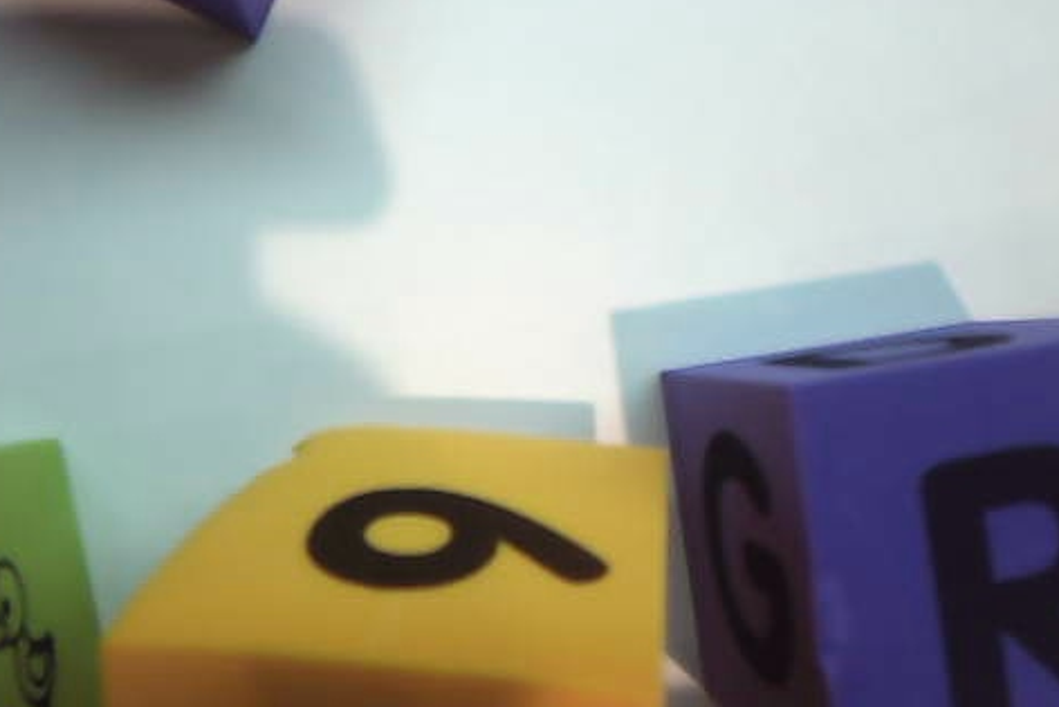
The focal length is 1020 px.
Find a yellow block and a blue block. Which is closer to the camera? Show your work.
Yellow block: pixel (384, 687), depth ≈ 8.3 cm
Blue block: pixel (936, 519), depth ≈ 10.6 cm
Depths: 8.3 < 10.6
Answer: yellow block
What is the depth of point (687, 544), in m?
0.154
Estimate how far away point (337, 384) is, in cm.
15.0
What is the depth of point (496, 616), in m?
0.091
